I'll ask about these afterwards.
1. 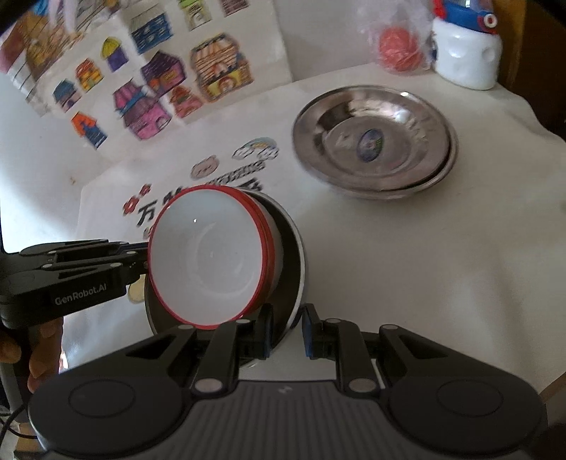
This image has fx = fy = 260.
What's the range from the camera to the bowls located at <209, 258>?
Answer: Approximately 14.9 centimetres
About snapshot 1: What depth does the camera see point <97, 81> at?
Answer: Approximately 25.4 centimetres
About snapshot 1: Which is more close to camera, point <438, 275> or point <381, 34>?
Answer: Point <438, 275>
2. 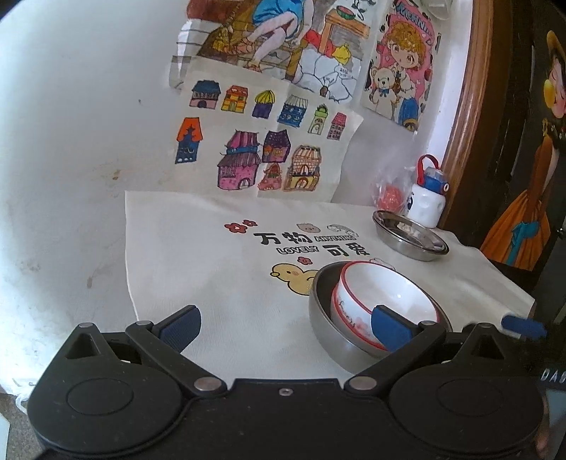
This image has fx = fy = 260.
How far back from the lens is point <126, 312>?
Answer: Approximately 47.9 centimetres
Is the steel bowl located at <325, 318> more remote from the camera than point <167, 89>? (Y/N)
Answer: N
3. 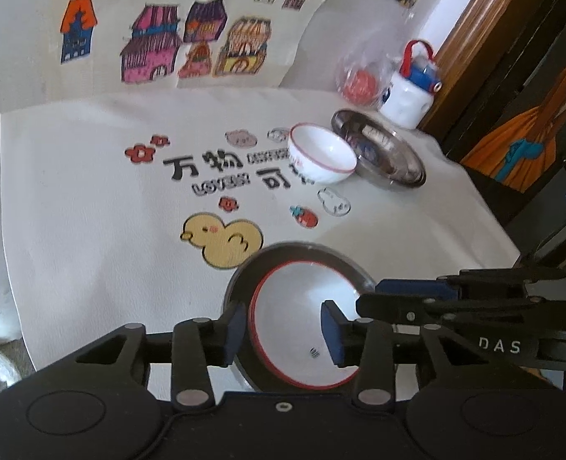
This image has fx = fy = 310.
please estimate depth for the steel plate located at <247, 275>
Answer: Approximately 18.0 centimetres
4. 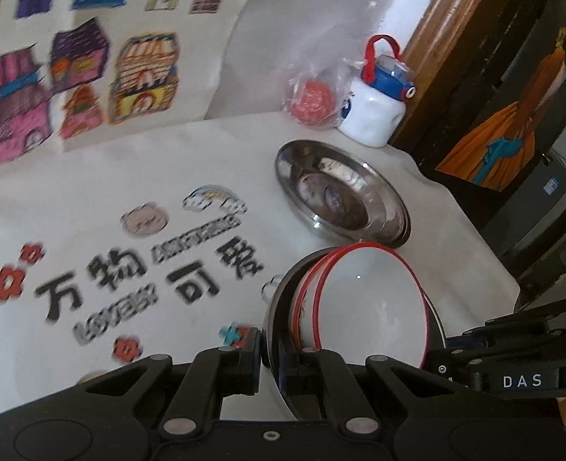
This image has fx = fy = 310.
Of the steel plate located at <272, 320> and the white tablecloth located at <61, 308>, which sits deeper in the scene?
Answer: The white tablecloth
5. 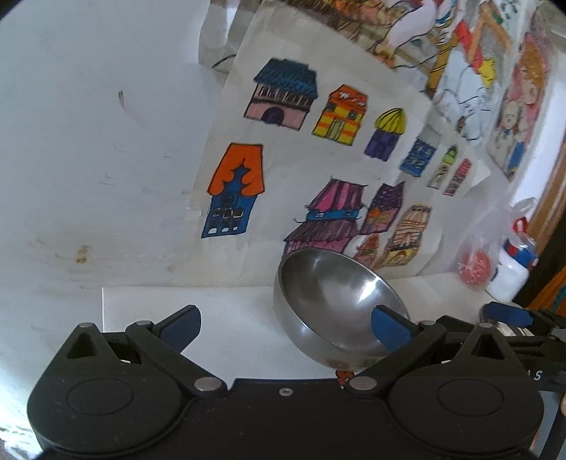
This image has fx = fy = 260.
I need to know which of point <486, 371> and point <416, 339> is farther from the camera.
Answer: Point <416, 339>
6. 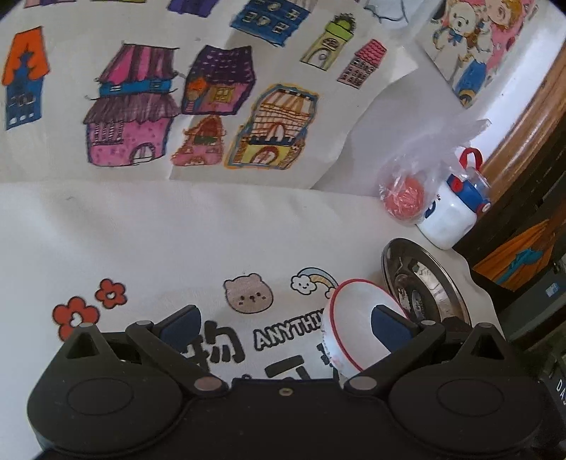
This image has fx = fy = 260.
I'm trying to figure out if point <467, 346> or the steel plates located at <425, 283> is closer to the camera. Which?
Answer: Point <467, 346>
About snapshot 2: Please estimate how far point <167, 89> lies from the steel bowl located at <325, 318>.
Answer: Approximately 39.2 centimetres
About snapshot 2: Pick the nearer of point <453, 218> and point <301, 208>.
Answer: Point <301, 208>
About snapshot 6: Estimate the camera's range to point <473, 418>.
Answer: Approximately 3.8 centimetres
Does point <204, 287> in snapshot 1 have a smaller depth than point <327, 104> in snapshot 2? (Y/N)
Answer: Y
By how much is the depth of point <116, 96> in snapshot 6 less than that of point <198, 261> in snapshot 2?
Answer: 12.7 centimetres
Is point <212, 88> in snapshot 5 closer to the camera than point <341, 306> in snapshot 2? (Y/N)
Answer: Y
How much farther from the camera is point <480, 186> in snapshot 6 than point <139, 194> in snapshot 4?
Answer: 10.8 centimetres
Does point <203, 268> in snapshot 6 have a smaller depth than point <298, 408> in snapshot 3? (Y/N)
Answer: N
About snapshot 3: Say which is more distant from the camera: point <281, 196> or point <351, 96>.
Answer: Point <351, 96>
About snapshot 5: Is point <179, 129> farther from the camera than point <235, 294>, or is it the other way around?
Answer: Point <235, 294>
